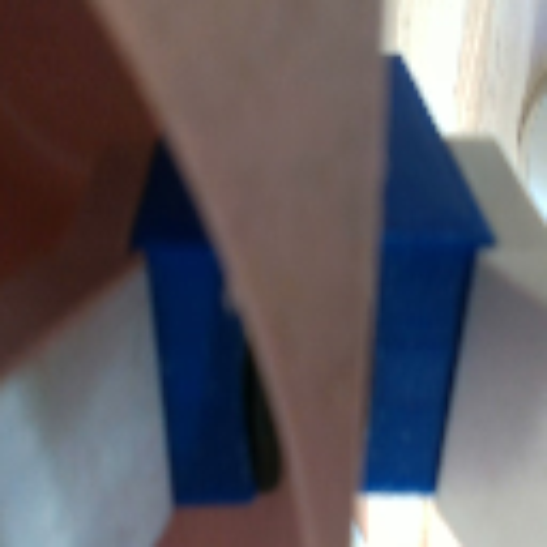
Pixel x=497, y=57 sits 55.2cm from the camera.
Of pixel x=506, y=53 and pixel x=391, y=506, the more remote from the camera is pixel x=391, y=506.
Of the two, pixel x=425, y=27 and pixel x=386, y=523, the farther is pixel x=386, y=523.
